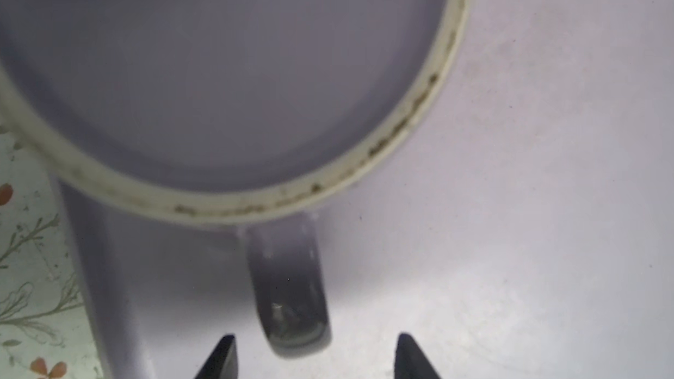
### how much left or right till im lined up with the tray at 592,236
11.0 centimetres right

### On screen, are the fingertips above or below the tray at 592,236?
below

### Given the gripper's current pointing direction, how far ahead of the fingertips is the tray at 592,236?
5.0 centimetres

